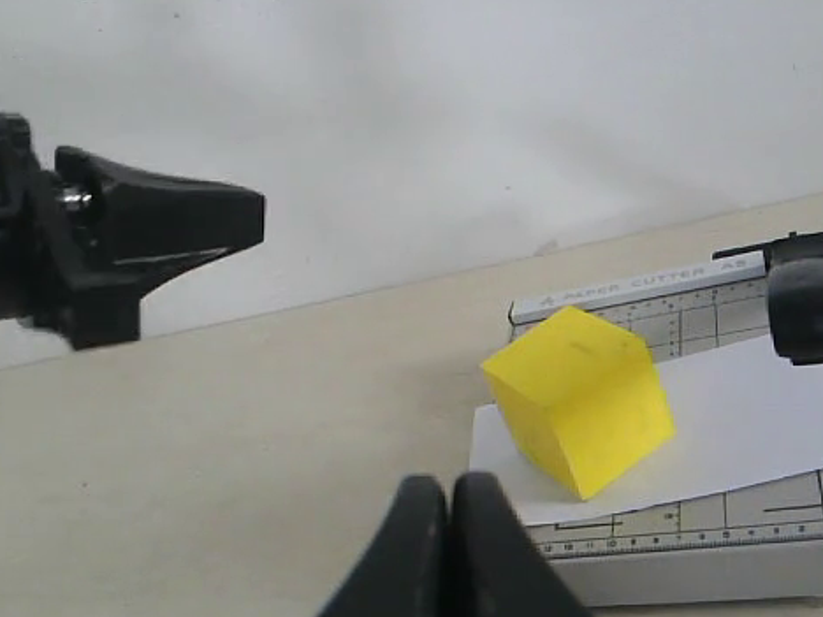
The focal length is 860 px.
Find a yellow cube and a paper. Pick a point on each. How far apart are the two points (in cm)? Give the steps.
Yellow cube: pixel (579, 398), depth: about 39.2 cm
Paper: pixel (790, 401), depth: about 41.7 cm
Gap across the image: about 10.4 cm
Depth gap = 41.7 - 39.2 = 2.5 cm
Distance = sqrt(gap across the image^2 + depth gap^2) = sqrt(10.4^2 + 2.5^2) = 10.7 cm
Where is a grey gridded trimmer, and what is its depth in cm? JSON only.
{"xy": [683, 554], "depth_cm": 36.9}
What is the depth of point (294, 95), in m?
0.704
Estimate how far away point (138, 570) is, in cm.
58.0
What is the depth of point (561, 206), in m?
0.704
